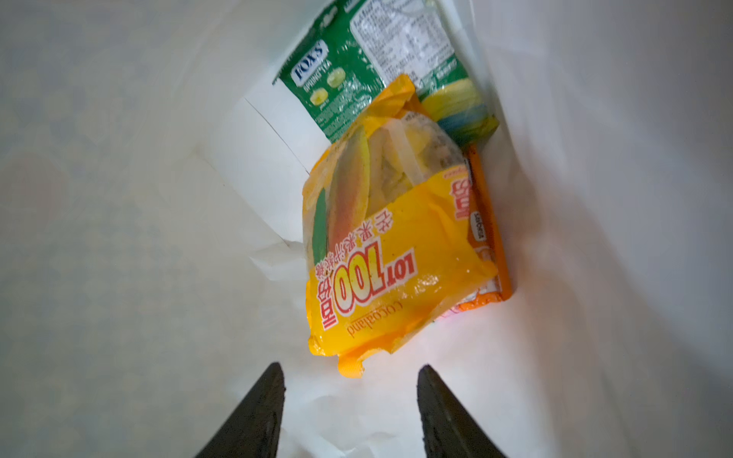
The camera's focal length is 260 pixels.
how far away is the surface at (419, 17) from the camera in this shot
6.8 inches
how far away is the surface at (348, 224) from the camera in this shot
6.3 inches
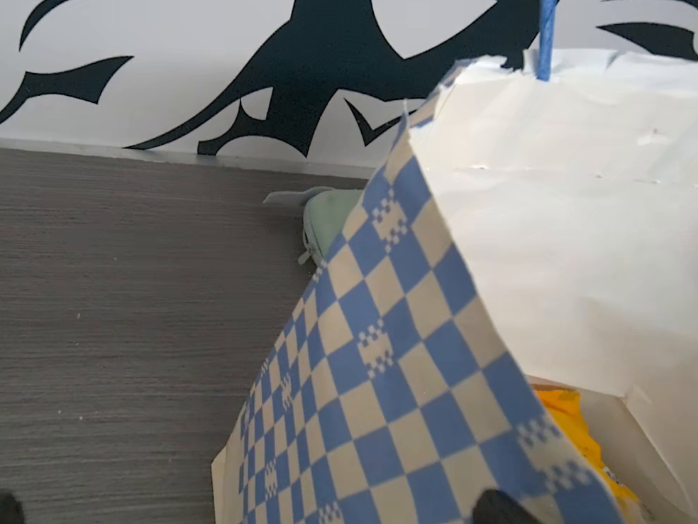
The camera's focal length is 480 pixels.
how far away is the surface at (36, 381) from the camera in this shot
11.5 inches
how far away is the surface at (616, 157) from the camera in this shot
9.1 inches
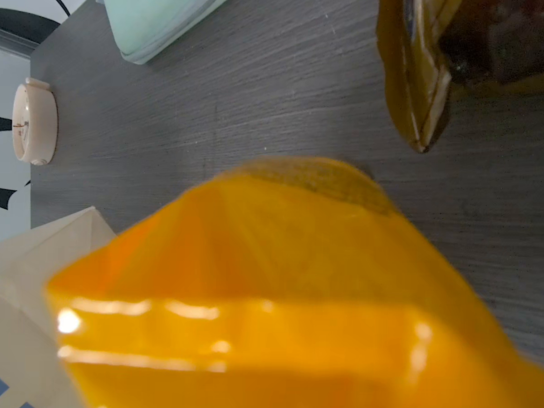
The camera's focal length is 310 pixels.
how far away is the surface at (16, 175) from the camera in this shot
28.0 inches
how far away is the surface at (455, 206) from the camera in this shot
5.8 inches
